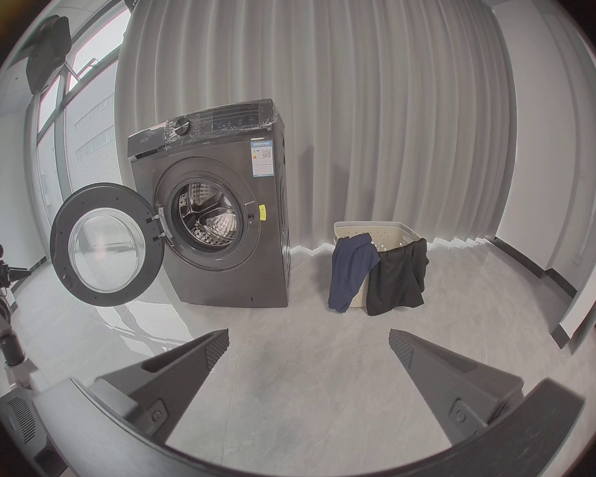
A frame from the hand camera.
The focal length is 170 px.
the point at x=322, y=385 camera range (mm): 462
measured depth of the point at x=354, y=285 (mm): 607
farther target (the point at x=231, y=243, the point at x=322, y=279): point at x=322, y=279
